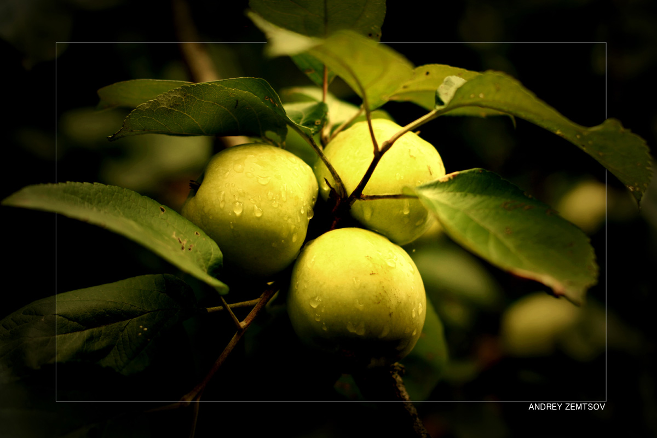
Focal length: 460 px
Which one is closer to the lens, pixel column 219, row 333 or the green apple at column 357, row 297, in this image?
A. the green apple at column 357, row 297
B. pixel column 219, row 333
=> A. the green apple at column 357, row 297
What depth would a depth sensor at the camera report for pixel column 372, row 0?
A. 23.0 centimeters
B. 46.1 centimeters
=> A. 23.0 centimeters
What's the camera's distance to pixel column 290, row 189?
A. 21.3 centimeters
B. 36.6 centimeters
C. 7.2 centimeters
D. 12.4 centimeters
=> A. 21.3 centimeters
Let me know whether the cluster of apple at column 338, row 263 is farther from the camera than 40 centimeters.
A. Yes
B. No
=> B. No
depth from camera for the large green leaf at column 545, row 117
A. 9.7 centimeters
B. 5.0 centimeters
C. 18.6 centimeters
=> C. 18.6 centimeters
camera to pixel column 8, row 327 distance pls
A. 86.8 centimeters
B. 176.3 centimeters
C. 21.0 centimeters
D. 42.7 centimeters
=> C. 21.0 centimeters
